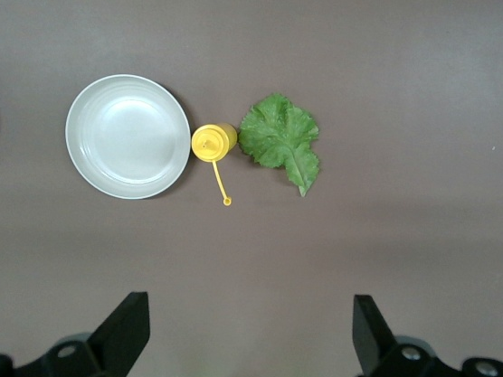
Q1. What forward advance puts the fingertips level with the yellow squeeze bottle, in cm? Round it. Tell me briefly.
A1. The yellow squeeze bottle: 28 centimetres.

Q2. left or right for the leaf
Tell me briefly.
A2. Hmm, right.

Q3. For alignment with the yellow squeeze bottle, how should the TCP move sideways and vertically in the tool frame, in cm? Round it. Answer in a sentence.
A3. Shift 6 centimetres left and 7 centimetres up.

Q4. Looking through the wrist camera, do I go up or down to face the leaf head-on? Tell me briefly.
A4. Up, toward the leaf.

Q5. Teleop check — nudging the hand 17 centimetres forward, would it still be short of the leaf? True or false?
A5. True

